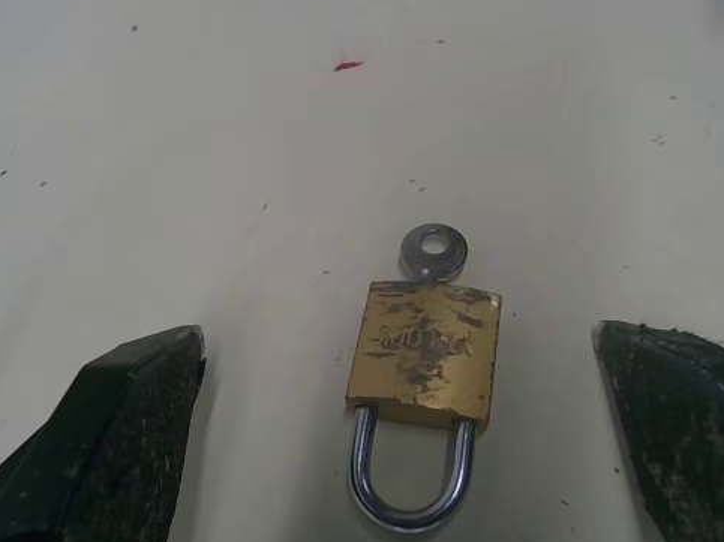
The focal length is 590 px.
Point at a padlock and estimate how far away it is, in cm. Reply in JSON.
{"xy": [423, 363], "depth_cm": 9.5}
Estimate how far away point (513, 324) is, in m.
0.107
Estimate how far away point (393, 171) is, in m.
0.126
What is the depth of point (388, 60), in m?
0.143
